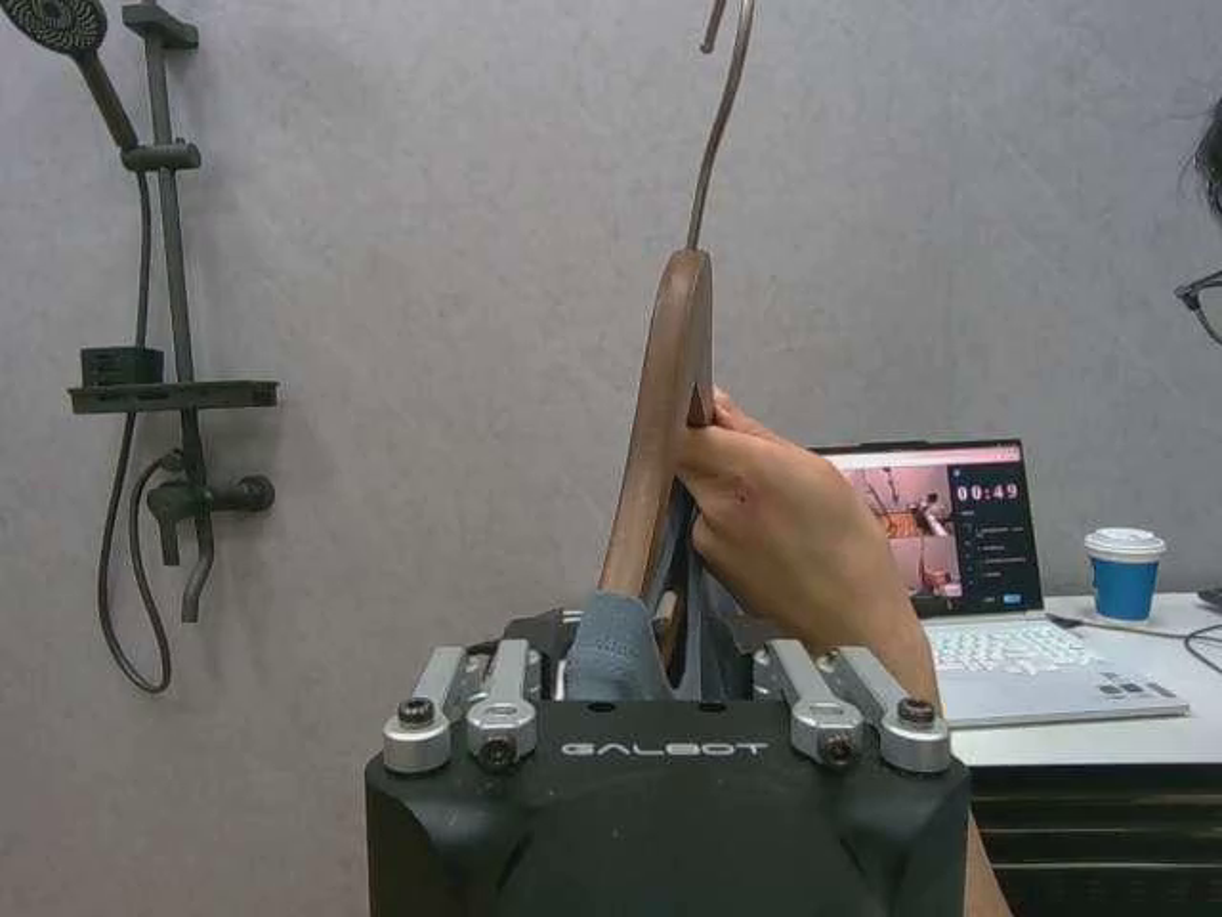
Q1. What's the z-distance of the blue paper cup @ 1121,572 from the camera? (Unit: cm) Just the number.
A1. 97.6

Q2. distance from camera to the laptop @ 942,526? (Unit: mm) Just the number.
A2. 982

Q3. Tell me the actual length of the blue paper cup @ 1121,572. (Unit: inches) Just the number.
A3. 4.9

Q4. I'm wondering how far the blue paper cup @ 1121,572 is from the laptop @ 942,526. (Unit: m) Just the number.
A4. 0.243

